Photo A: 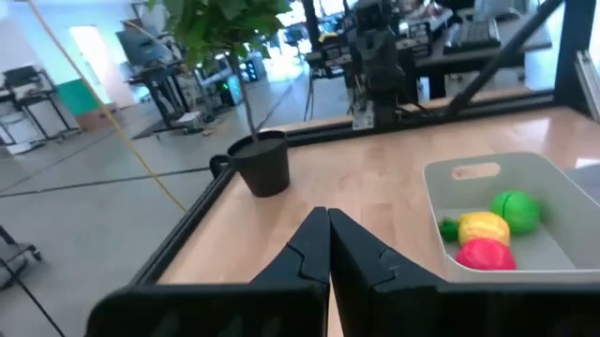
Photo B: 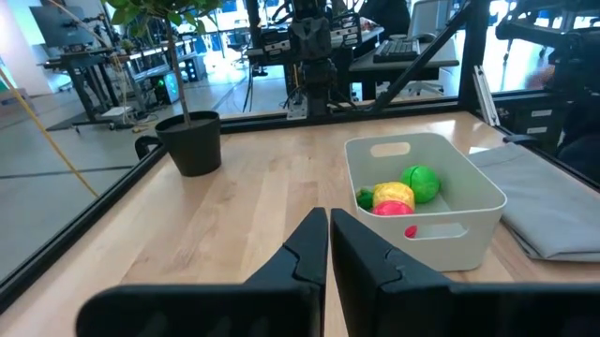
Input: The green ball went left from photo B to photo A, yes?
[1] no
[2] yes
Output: [1]
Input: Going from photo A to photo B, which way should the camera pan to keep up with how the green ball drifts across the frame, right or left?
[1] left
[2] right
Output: [1]
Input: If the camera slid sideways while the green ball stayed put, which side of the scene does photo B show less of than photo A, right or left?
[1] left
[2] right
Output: [1]
